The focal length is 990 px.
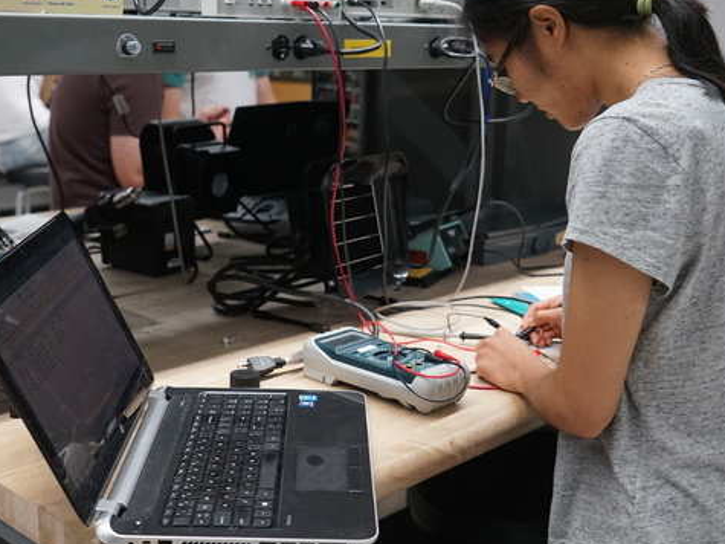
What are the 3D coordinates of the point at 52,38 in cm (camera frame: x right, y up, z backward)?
(-36, 27, -117)

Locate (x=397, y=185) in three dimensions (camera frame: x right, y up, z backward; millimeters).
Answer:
(66, 160, -1847)

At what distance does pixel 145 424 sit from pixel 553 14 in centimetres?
67

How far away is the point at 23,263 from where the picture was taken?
1.04 metres

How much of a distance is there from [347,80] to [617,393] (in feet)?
4.33

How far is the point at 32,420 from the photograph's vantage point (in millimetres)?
907

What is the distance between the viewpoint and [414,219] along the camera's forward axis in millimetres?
2015

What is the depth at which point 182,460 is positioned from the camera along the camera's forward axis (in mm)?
1085

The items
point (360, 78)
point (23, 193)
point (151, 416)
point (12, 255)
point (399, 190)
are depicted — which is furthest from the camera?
point (23, 193)

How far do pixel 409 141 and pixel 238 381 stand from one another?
99 centimetres

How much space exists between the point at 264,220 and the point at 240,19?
0.96 meters

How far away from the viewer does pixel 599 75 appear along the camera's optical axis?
118 cm

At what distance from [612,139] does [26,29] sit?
2.18ft

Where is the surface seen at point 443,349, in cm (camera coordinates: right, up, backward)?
(12, -12, -152)

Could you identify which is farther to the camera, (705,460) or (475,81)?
(475,81)

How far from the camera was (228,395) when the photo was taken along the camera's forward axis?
127cm

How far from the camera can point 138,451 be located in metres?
1.10

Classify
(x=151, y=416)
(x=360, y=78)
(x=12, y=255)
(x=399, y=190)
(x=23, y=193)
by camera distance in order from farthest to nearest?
(x=23, y=193), (x=360, y=78), (x=399, y=190), (x=151, y=416), (x=12, y=255)

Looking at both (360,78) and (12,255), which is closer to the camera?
(12,255)

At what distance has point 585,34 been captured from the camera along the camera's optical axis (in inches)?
45.4

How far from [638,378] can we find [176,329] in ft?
2.70

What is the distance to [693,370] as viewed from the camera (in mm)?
1093

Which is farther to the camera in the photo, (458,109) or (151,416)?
(458,109)
